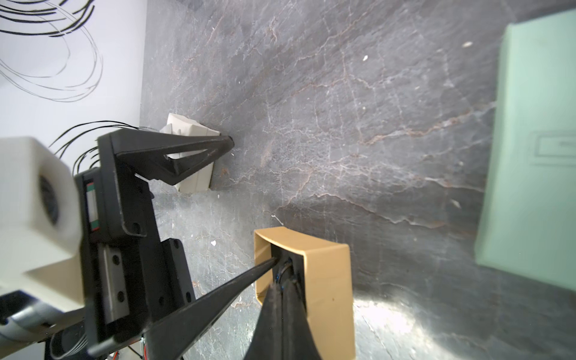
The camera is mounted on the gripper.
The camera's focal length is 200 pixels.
To reach the tan box seen at (327, 255), the hand has to go right.
To point right at the tan box seen at (327, 255), the image-frame shift for the gripper is up.
